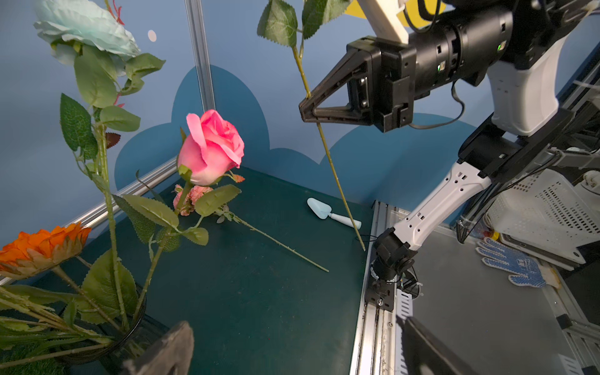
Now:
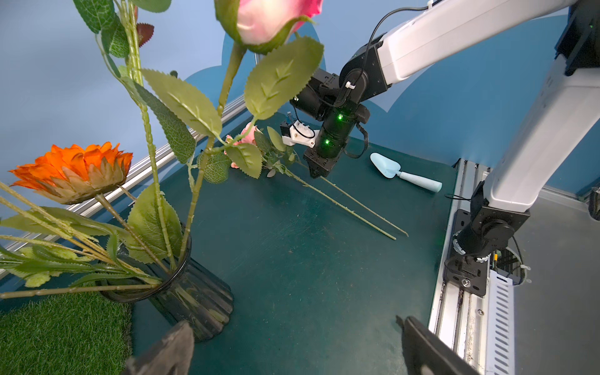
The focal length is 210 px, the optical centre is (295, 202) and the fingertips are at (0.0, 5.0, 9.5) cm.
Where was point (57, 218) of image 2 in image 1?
[17, 294]
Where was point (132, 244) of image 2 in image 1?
[85, 308]
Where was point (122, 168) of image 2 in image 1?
[81, 240]
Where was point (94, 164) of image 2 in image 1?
[59, 244]
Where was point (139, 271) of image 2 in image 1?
[92, 332]
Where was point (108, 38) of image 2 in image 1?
[82, 149]
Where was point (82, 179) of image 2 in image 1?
[45, 257]
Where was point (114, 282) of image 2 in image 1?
[68, 347]
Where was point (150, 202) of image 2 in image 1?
[105, 267]
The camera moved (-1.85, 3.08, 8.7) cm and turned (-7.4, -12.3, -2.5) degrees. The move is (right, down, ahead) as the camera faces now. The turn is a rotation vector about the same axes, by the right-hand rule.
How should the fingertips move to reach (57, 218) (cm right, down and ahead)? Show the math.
Match in image 1: (17, 294)
Lens distortion: small
Corrected for the turn = (17, 294) rotated by (7.4, 12.3, 2.5) degrees = (120, 240)
Parallax in x = 120 - 57 = 63 px
Pixels from centre = 120 - 295 = -175 px
Depth = (focal length * move right - pixels from centre * move ahead) / parallax = (210 * (-1.85) - (-175) * 8.7) / 63 = (-388.5 - (-1522.5)) / 63 = 1134 / 63 = 18.0 cm
Right of the camera: about -20.5 cm
Down from the camera: about 1.1 cm
Offset = (right, down, depth) - fingertips = (-20.5, 1.1, 18.0) - (0.0, 5.0, 9.5) = (-20.5, -3.9, 8.5) cm
If I closed now, would that point be between the fingertips? no
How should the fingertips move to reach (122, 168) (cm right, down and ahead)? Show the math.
Match in image 1: (81, 240)
Lens distortion: small
Corrected for the turn = (81, 240) rotated by (7.4, 12.3, 2.5) degrees = (158, 202)
Parallax in x = 158 - 122 = 36 px
Pixels from centre = 158 - 295 = -137 px
Depth = (focal length * move right - pixels from centre * move ahead) / parallax = (210 * (-1.85) - (-137) * 8.7) / 36 = (-388.5 - (-1191.9)) / 36 = 803.4 / 36 = 22.3 cm
Right of the camera: about -18.5 cm
Down from the camera: about -3.5 cm
Offset = (right, down, depth) - fingertips = (-18.5, -3.5, 22.3) - (0.0, 5.0, 9.5) = (-18.5, -8.5, 12.8) cm
If I closed now, would that point be between the fingertips? no
